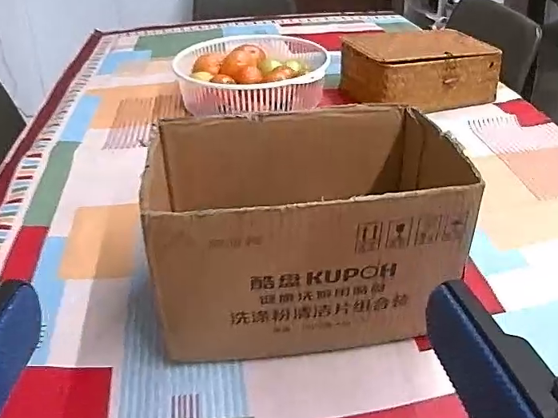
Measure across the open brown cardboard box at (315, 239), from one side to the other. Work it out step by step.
Actual size ≈ 20.5 cm
Edge pixels: (305, 111), (325, 352)
Size in the image = √((325 - 305)² + (352 - 111)²) = 242 px
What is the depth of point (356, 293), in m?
0.336
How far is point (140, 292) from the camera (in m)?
0.451
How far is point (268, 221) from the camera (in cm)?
30.1
